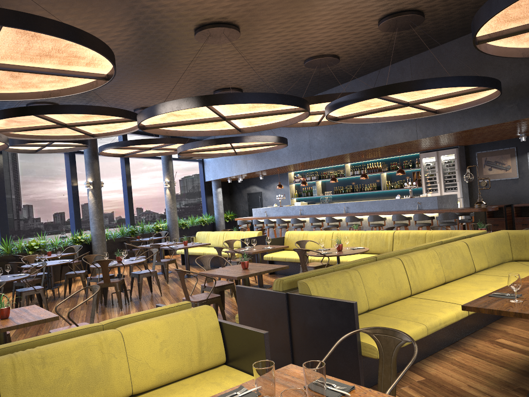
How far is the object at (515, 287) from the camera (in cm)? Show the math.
Endpoints: (514, 273), (515, 302)
Actual size ≈ 22.0 cm
Size in pixels = √((515 - 514)² + (302 - 273)²) = 29 px
Focal length ≈ 460 px
Distance from the camera = focal length · actual size / size in pixels = 460 · 22.0 / 29 = 349.0 cm
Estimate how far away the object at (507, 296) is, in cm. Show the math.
Endpoints: (489, 294), (521, 296)
Actual size ≈ 25.7 cm
Size in pixels = √((521 - 489)² + (296 - 294)²) = 32 px
Distance from the camera = focal length · actual size / size in pixels = 460 · 25.7 / 32 = 369.4 cm
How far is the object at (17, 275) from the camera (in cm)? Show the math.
Endpoints: (9, 275), (28, 275)
Actual size ≈ 31.9 cm
Size in pixels = 28 - 9 = 19 px
Distance from the camera = focal length · actual size / size in pixels = 460 · 31.9 / 19 = 772.3 cm
